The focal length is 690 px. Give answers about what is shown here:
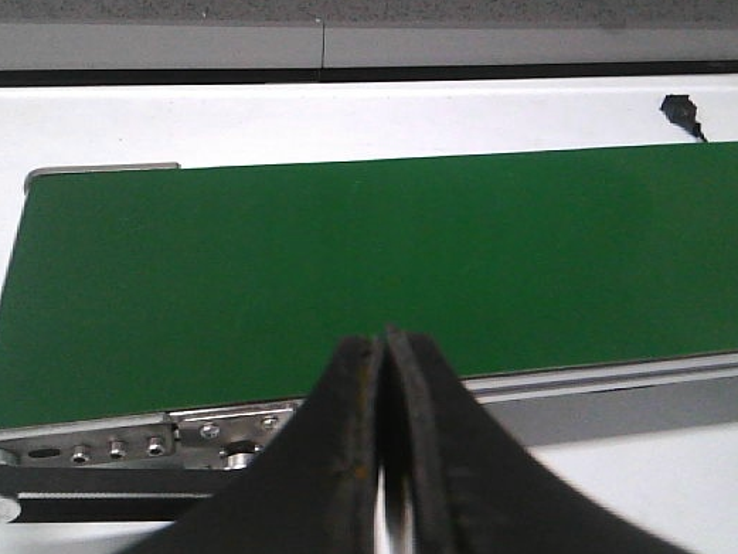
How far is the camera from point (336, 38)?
0.554 meters

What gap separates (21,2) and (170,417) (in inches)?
13.97

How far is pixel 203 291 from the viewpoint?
13.10 inches

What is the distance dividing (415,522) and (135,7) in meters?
0.504

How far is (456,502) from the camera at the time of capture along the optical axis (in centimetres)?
7.0

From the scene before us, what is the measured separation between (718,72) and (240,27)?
1.417 ft

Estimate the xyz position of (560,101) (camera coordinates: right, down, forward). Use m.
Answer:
(0.162, -0.148, 0.577)

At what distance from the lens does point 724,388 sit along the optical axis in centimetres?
40.4

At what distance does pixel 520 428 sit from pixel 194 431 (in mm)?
175

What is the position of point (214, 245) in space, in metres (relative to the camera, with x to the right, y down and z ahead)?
(-0.078, -0.016, 0.351)

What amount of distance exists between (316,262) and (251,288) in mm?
35

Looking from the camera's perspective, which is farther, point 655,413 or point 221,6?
point 221,6

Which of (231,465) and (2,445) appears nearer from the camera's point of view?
(2,445)

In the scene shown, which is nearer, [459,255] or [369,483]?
[369,483]

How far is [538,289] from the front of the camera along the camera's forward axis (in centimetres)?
34.7

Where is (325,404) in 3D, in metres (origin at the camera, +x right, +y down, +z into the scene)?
(-0.006, 0.017, 0.093)

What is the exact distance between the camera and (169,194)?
14.63 inches

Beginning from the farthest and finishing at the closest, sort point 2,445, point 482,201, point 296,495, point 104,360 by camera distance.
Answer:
point 482,201, point 104,360, point 2,445, point 296,495

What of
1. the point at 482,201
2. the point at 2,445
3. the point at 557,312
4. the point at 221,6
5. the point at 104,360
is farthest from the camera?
the point at 221,6

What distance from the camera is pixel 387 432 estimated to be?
0.106m

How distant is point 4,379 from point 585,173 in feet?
1.042

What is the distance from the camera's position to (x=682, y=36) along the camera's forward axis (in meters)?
0.593

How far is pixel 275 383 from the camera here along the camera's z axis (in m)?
0.303
